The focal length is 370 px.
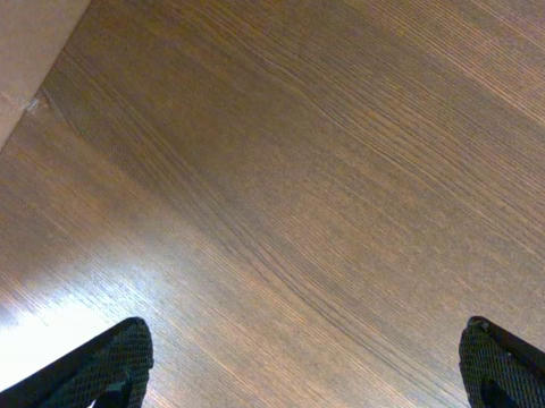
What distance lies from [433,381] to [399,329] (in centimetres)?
5.8

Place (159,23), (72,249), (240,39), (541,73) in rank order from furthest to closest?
(72,249) → (159,23) → (240,39) → (541,73)

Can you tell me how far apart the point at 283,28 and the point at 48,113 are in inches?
11.46

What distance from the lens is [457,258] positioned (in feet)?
1.084

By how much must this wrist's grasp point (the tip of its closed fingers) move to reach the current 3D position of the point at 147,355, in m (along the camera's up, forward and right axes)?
(-0.005, 0.004, -0.041)

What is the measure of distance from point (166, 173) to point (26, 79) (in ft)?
0.653

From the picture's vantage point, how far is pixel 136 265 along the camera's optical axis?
421mm

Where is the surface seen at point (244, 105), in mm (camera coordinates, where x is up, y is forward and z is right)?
(102, 388, -28)

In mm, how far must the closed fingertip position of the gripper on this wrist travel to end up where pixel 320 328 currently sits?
288

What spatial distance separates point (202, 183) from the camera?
400mm

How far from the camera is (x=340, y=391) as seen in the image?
360 millimetres

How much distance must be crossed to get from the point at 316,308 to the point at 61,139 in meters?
0.347

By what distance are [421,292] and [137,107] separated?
0.357 meters

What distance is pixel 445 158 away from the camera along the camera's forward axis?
334mm

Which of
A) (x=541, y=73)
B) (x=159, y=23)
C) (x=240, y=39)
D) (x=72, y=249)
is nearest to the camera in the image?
(x=541, y=73)

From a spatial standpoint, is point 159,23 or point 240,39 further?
point 159,23

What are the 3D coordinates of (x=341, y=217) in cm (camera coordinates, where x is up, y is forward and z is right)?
(-1.3, 36.0, 6.9)

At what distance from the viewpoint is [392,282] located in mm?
346

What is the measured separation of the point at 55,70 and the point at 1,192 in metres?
0.159

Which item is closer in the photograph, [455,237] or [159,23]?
[455,237]

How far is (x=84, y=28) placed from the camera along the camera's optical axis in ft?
1.449

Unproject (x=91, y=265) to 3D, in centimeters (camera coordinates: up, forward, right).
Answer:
(-7.0, 43.8, -20.3)

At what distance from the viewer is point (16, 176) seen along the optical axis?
18.37 inches

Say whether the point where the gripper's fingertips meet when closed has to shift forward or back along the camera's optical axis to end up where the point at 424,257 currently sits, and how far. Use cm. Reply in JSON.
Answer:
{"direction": "forward", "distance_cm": 24.4}

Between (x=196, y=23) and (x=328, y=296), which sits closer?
(x=328, y=296)

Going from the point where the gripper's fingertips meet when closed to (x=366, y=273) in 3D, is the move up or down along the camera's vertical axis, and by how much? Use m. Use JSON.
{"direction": "down", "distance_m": 0.034}

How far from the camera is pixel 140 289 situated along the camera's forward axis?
420 millimetres
